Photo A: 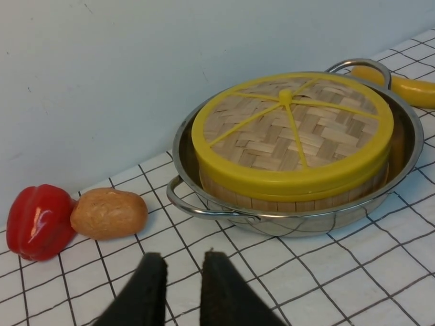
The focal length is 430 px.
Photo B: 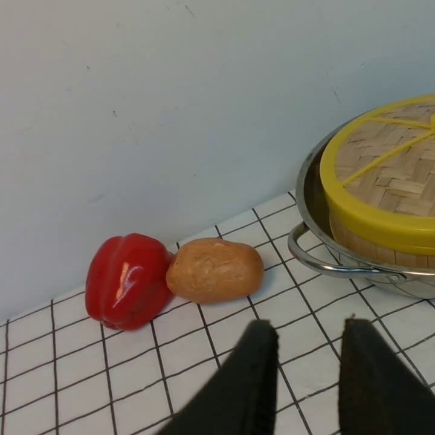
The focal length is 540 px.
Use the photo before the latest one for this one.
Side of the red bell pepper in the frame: left.
